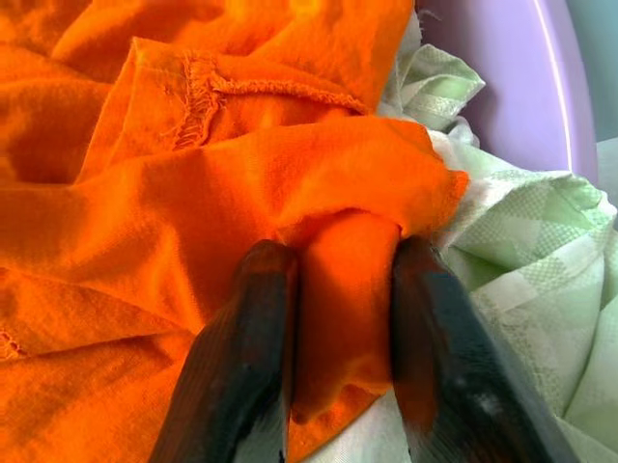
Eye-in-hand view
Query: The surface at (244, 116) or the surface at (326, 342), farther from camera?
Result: the surface at (244, 116)
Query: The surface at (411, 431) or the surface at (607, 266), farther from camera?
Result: the surface at (607, 266)
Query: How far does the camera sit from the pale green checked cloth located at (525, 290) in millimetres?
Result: 92mm
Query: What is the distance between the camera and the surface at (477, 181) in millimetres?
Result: 100mm
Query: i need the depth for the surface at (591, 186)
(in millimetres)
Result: 101mm
